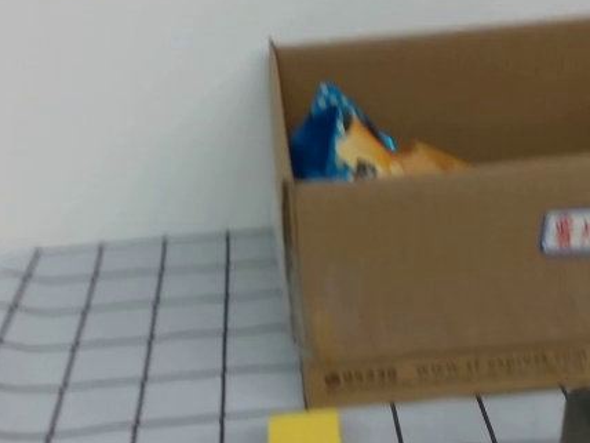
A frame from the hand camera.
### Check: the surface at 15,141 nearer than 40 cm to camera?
No

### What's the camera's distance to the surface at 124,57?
58 cm

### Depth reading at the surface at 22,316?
58 cm

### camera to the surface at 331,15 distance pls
57 cm

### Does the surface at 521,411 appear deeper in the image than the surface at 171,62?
No

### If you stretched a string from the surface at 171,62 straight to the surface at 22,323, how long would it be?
21 cm

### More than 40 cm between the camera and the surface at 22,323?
Yes

